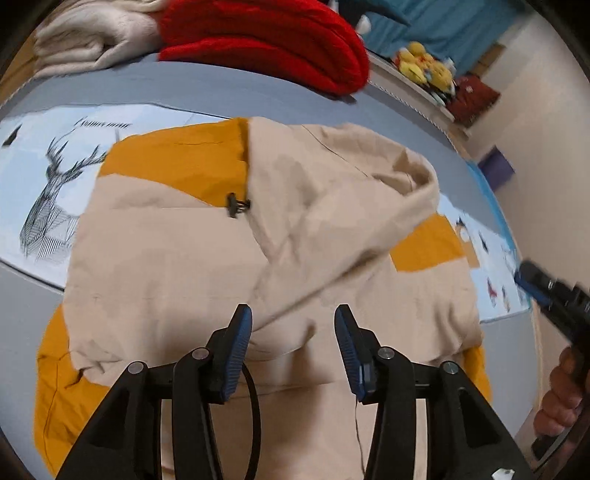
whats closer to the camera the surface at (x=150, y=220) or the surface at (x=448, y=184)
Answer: The surface at (x=150, y=220)
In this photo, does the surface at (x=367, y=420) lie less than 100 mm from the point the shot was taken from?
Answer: No
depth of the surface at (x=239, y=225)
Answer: 219 mm
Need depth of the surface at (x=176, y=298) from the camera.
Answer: 168 mm
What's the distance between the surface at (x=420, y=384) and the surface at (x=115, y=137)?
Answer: 413 mm
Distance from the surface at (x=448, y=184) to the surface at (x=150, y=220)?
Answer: 765 mm
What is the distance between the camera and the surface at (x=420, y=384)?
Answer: 63 mm
